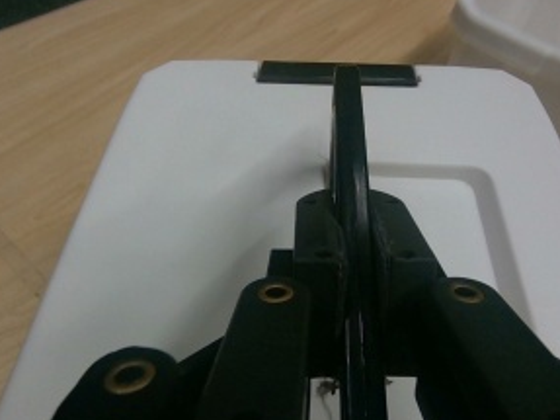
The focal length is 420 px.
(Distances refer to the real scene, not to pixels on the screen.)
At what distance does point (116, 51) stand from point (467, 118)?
0.318 meters

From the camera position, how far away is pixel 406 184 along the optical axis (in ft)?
0.494

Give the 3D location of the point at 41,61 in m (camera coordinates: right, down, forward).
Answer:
(-0.198, -0.124, 0.362)

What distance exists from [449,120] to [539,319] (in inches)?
3.42

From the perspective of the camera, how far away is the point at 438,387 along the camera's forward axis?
63mm

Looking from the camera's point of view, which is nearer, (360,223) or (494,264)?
(360,223)

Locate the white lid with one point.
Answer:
(205, 172)

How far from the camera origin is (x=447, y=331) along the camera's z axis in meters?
0.062

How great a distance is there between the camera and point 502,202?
0.448 ft

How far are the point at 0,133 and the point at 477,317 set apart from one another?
348mm

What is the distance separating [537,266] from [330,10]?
1.254 feet

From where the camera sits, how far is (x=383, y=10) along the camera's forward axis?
1.431 ft

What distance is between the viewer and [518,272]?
0.382 ft

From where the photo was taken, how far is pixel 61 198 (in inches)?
11.19

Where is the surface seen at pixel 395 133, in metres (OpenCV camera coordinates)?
(0.044, -0.029, 0.160)

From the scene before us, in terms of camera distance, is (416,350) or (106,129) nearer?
(416,350)

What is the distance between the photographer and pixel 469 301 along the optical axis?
0.220ft

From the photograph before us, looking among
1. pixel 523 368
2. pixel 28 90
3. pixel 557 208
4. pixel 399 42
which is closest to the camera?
pixel 523 368
